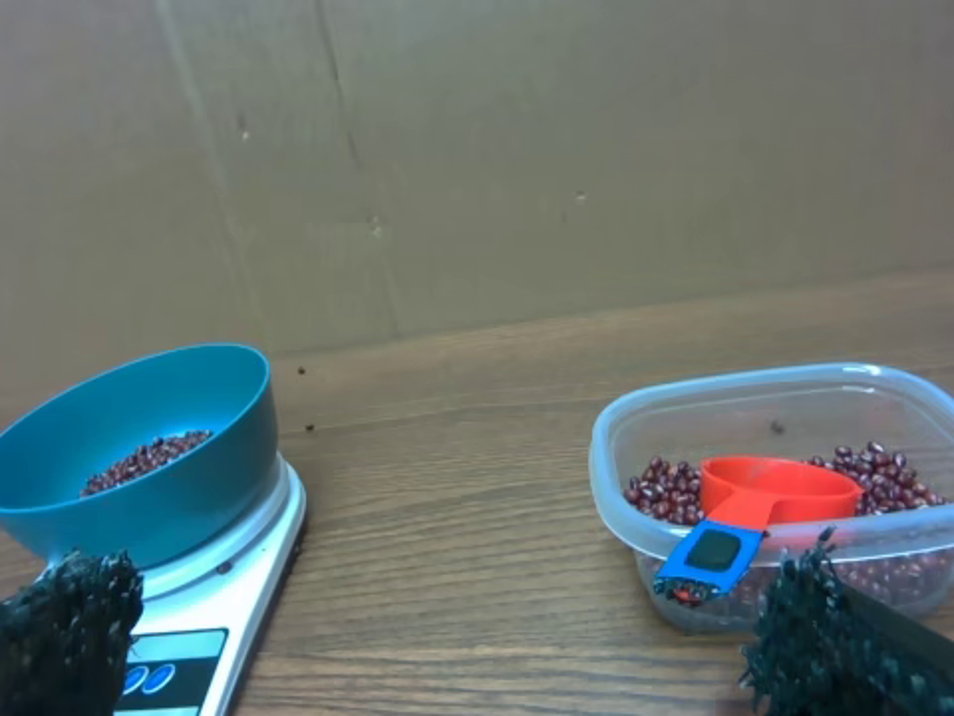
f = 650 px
What left-right shift would put the TCP in line with the white scale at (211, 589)?
a: 0.131 metres left
b: 0.131 metres right
a
What left-right shift would put the TCP in line with the orange scoop at (760, 490)?
a: 0.130 metres left
b: 0.130 metres right
b
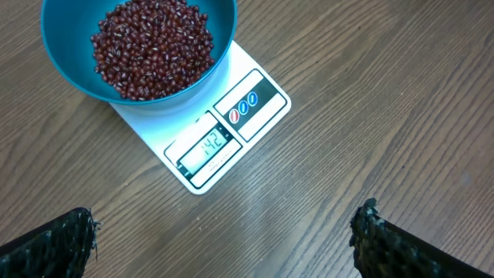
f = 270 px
What left-right shift would put the TCP in line with the white scale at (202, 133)?
a: 0.026 metres left
b: 0.026 metres right
a
